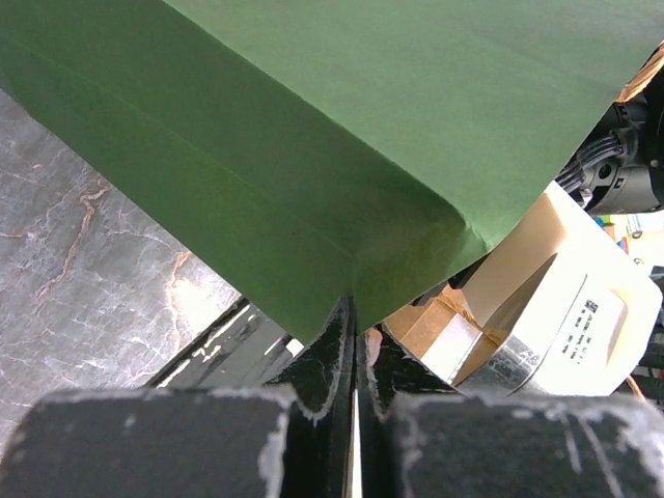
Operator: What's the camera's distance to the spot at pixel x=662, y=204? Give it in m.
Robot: 0.176 m
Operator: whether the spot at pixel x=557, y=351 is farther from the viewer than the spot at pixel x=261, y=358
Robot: no
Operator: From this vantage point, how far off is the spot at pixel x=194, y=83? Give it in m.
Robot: 0.122 m
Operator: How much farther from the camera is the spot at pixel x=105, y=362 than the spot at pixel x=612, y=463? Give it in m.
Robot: 0.250 m
